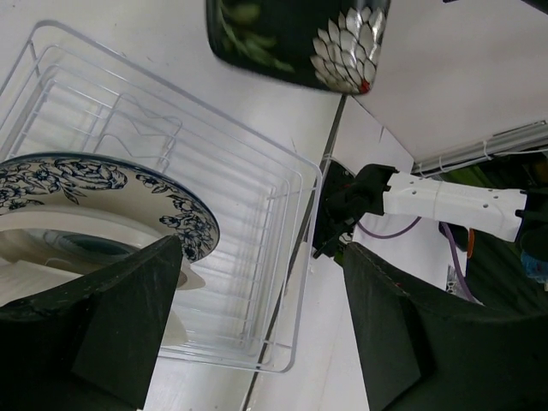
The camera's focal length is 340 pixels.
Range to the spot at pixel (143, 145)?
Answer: 49.1 cm
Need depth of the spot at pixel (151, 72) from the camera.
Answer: 52.0 cm
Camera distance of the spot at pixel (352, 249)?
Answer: 13.4 cm
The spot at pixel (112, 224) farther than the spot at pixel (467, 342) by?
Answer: 21.7 cm
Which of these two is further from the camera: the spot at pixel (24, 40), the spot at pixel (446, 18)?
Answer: the spot at pixel (446, 18)
